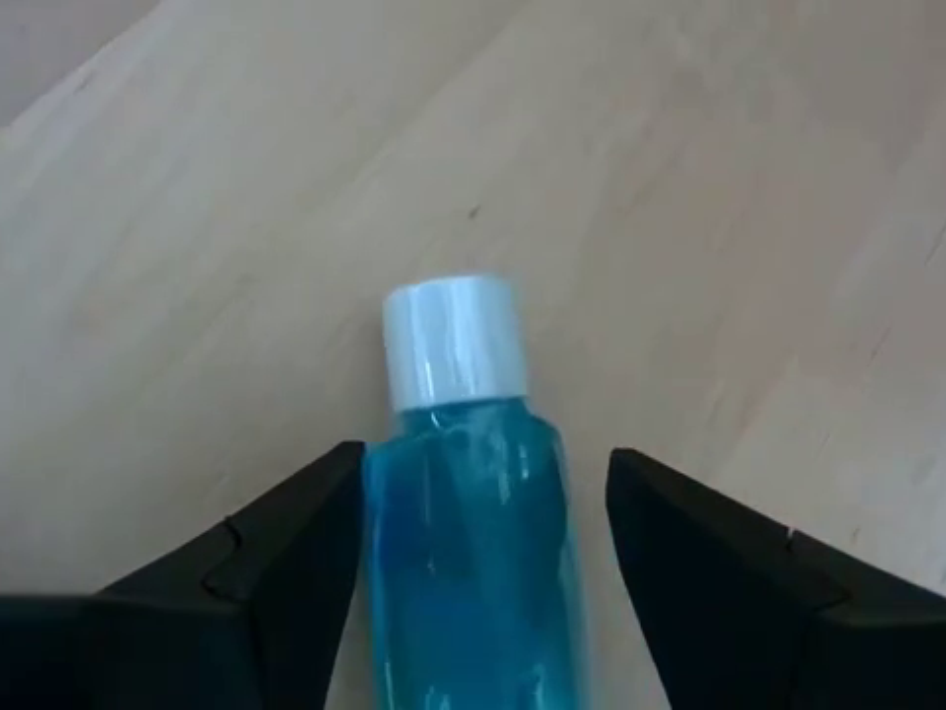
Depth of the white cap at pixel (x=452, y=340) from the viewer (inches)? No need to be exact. 4
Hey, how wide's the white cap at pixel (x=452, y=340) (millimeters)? 22
